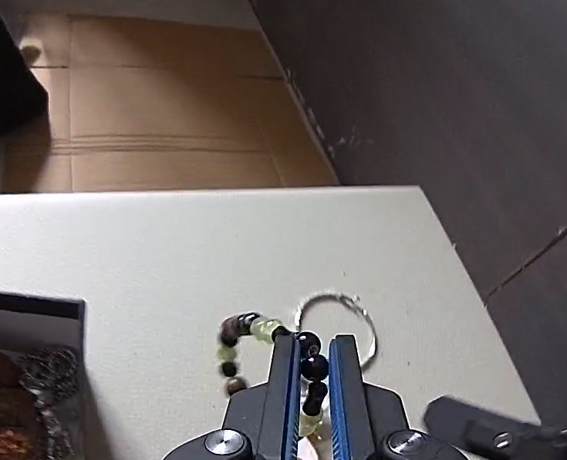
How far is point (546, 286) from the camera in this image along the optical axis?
0.608 m

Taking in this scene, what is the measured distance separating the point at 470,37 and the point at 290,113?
51.1 cm

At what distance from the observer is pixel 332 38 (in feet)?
3.362

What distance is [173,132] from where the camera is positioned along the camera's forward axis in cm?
93.6

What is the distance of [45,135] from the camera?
0.806 m

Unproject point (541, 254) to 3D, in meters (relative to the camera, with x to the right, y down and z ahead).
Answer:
(0.372, 0.037, 0.616)

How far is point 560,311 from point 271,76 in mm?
894

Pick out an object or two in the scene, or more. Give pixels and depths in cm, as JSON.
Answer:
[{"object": "white table", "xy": [153, 246], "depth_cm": 25.6}]

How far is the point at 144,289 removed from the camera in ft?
0.783

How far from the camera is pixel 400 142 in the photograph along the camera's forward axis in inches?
33.93

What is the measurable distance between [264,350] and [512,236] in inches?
21.60

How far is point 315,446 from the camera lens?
0.730 feet

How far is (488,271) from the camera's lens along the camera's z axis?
2.305ft

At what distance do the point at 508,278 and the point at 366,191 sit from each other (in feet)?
1.446

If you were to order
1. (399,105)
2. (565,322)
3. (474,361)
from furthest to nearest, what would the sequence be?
(399,105) → (565,322) → (474,361)

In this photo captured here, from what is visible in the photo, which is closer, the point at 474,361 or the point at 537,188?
the point at 474,361

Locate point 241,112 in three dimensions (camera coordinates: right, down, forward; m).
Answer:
(-0.097, -0.264, 1.050)

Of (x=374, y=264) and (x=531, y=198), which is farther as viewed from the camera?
(x=531, y=198)
